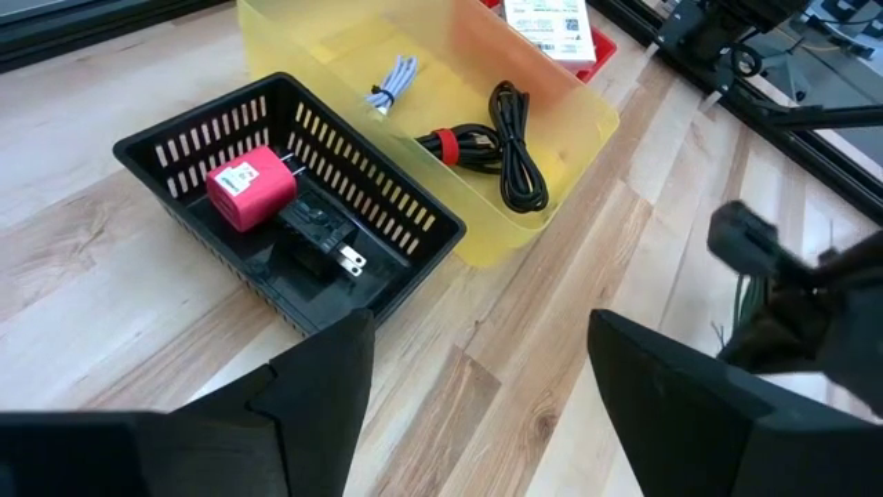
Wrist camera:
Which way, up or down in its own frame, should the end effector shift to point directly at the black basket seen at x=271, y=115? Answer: up
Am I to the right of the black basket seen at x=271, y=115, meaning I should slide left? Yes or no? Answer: yes
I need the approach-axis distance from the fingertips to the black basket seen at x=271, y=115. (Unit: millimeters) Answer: 203 mm
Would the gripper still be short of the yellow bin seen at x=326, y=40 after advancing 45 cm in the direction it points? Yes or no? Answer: no
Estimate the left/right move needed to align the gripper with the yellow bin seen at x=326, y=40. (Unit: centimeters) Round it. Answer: 11 cm to the left
